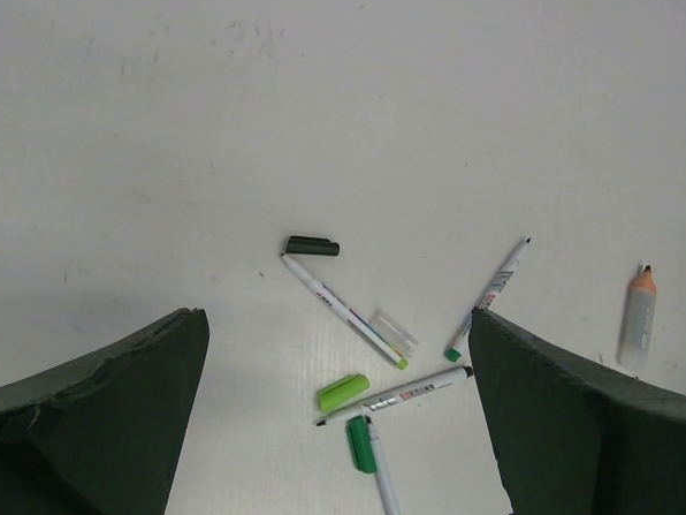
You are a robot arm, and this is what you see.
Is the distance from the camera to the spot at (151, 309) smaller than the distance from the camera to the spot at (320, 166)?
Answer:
yes
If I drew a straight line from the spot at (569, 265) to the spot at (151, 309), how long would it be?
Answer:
36.4 centimetres
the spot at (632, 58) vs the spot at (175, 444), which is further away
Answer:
the spot at (632, 58)
